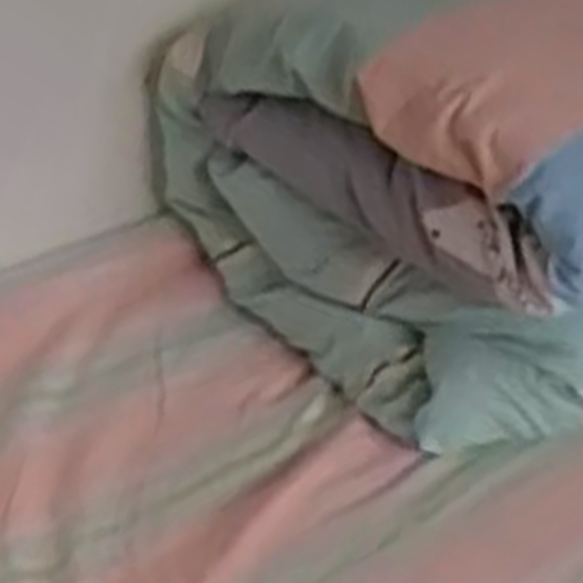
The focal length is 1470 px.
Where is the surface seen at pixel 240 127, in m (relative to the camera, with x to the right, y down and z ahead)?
(-0.049, -0.154, 1.391)

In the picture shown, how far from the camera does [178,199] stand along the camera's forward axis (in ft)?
4.977

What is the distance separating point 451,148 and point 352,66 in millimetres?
123

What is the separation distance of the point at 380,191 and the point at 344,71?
10.8 centimetres

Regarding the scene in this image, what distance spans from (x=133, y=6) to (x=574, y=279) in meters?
0.693

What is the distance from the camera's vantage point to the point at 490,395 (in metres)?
1.275

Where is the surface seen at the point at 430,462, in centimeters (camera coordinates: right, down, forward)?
(12.0, 14.6, 127.7)

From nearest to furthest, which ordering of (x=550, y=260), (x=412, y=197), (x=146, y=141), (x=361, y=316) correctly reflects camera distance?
1. (x=550, y=260)
2. (x=412, y=197)
3. (x=361, y=316)
4. (x=146, y=141)

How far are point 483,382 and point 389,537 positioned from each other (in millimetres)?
154

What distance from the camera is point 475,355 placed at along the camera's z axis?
50.73 inches

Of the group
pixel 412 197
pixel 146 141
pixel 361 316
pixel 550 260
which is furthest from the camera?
pixel 146 141

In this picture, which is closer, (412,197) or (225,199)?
(412,197)

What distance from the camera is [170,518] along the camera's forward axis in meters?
1.246

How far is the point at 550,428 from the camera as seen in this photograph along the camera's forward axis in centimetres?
125.5

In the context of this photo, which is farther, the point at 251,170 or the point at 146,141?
the point at 146,141

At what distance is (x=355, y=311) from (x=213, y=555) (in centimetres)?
29.1

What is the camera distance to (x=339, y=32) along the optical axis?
128.1 centimetres

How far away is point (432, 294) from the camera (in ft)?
4.248

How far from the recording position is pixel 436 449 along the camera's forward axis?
4.227ft

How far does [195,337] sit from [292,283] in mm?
114

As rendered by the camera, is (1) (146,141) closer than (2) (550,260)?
No

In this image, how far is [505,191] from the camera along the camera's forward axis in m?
1.170

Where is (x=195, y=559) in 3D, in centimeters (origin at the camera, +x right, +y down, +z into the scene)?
(-7.2, 20.6, 118.4)
